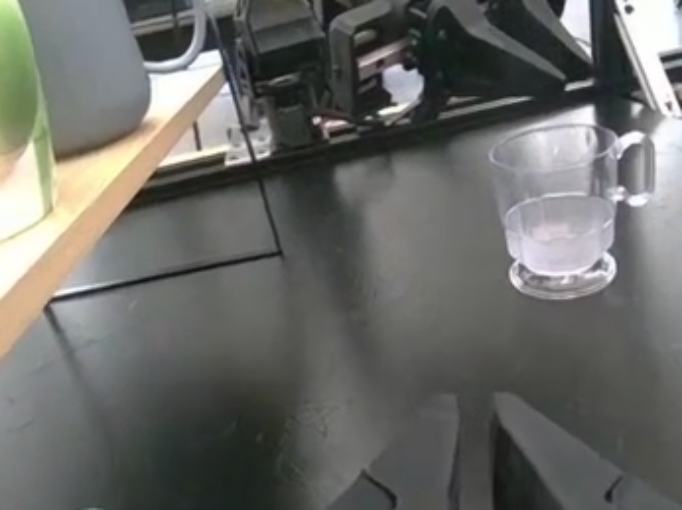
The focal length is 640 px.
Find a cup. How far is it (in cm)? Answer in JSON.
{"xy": [560, 191], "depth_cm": 35.2}
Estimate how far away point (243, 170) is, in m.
0.692
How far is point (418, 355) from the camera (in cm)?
35.5
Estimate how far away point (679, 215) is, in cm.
43.8
